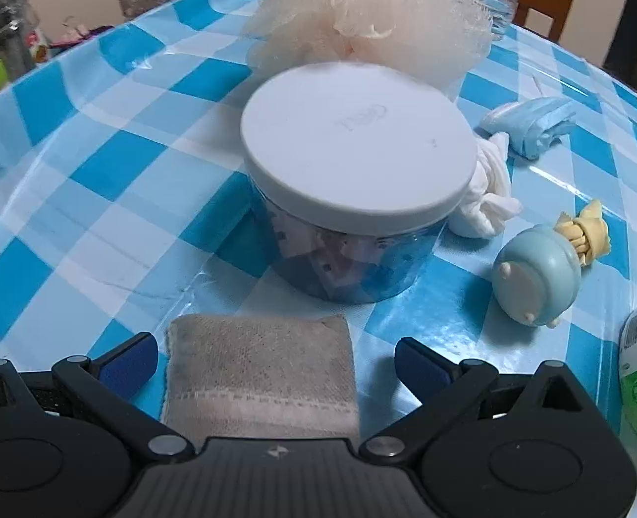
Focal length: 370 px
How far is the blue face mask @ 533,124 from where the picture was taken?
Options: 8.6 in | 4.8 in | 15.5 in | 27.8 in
8.6 in
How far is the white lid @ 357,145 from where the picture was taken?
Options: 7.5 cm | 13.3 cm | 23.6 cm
13.3 cm
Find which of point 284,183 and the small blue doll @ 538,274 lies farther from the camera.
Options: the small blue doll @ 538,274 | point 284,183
the small blue doll @ 538,274
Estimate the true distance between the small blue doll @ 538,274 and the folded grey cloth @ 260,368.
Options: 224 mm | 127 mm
127 mm
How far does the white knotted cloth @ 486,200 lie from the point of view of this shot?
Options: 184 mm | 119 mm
184 mm
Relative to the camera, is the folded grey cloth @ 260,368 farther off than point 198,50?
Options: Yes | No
No
